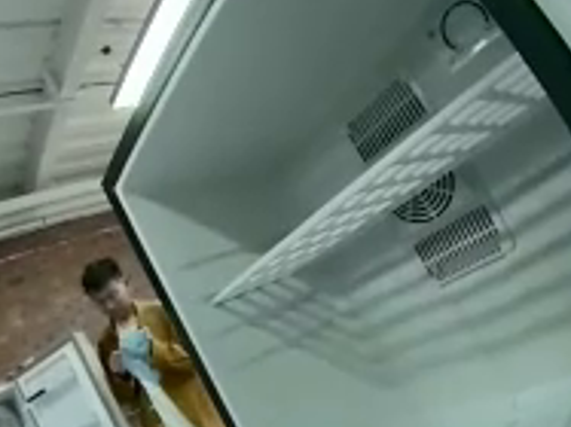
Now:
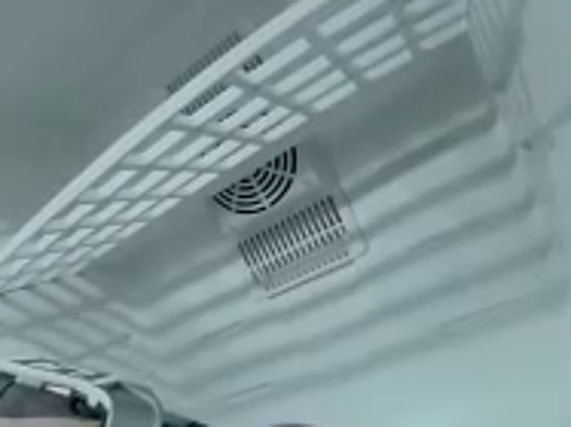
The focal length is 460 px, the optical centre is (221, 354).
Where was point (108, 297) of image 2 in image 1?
[316, 291]
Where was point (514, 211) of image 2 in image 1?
out of view
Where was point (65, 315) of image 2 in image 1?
[286, 307]
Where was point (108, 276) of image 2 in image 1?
[315, 275]
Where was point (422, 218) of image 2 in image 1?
[555, 220]
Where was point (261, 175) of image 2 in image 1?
[427, 193]
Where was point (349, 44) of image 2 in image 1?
[473, 121]
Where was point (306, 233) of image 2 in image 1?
[467, 235]
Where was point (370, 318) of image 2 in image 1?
[521, 300]
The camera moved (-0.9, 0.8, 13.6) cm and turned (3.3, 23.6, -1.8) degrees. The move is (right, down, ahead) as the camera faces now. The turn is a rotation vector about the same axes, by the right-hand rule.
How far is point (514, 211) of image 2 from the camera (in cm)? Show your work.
In image 1: out of view, so can't triangulate
Estimated depth ≈ 26.8 cm
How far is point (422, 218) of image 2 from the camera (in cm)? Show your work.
In image 1: (555, 220)
Lens distortion: too large to triangulate
Estimated depth ≈ 29.9 cm
